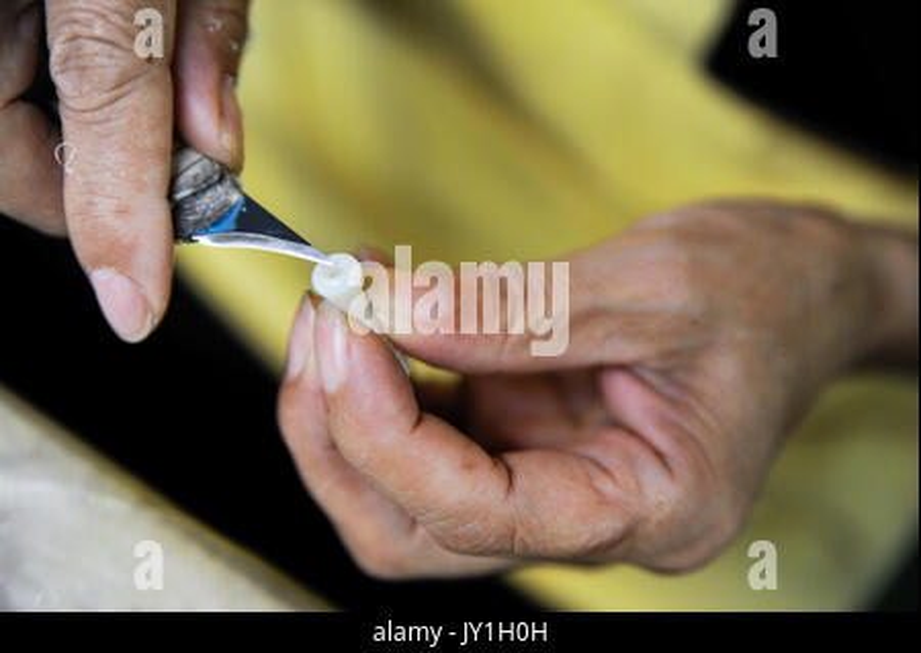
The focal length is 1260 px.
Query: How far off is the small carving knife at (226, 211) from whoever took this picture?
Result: 299 millimeters
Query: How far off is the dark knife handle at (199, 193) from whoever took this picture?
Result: 300 millimeters
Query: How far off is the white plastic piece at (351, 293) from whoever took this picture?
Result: 294 millimeters
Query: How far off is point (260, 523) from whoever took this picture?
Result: 405 millimeters
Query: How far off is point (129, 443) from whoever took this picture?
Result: 391 millimeters
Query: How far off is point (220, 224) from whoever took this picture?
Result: 299 millimeters
